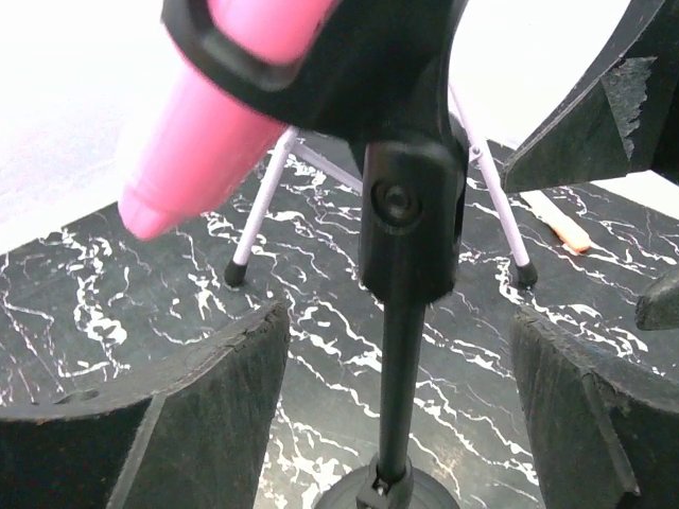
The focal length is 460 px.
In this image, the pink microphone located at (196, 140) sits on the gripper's left.
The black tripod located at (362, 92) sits 8.3 centimetres from the gripper's fingertips.
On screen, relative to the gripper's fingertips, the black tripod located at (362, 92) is higher.
